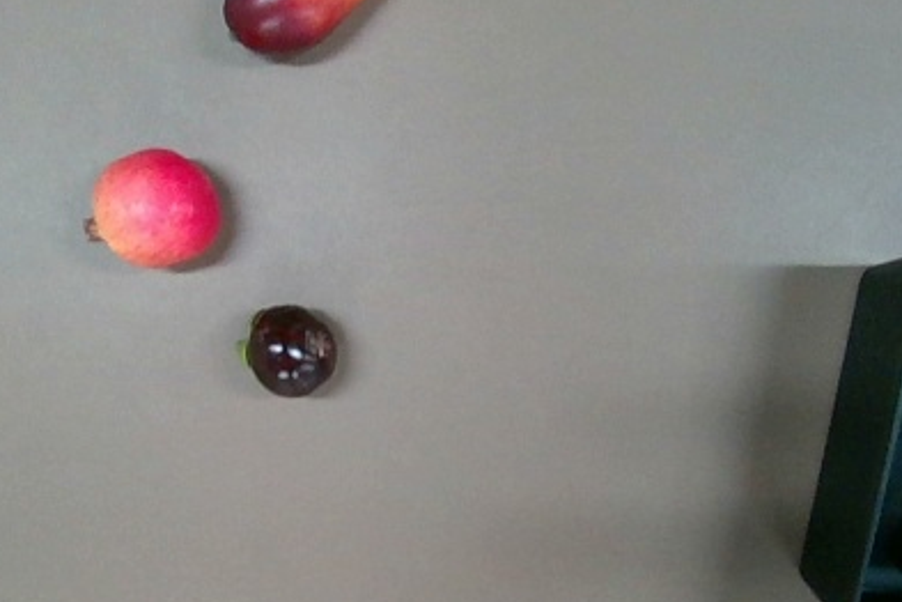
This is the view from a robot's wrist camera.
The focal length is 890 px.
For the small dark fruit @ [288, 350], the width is 6.1 cm.
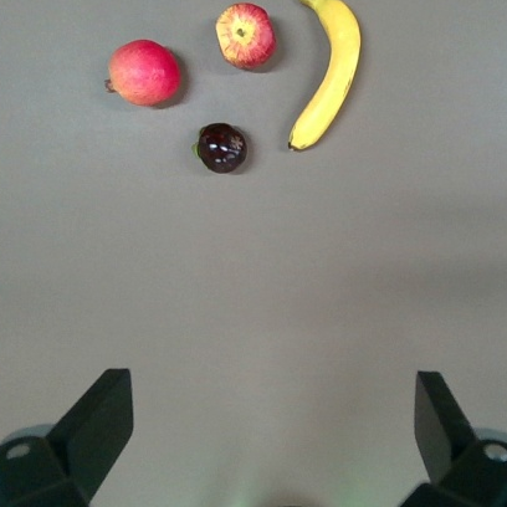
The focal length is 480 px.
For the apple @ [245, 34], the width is 6.3 cm.
